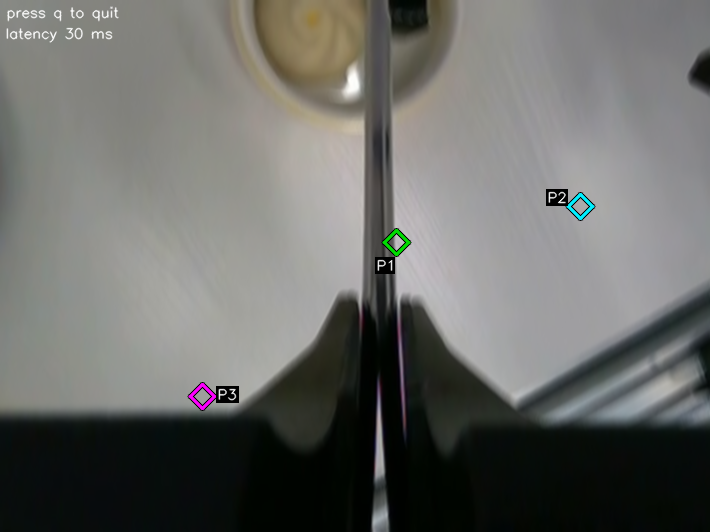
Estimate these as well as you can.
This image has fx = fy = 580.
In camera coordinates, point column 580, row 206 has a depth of 15 inches.
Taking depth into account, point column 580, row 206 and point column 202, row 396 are 11 inches apart.
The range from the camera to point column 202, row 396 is 15 inches.
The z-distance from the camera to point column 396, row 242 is 14 inches.
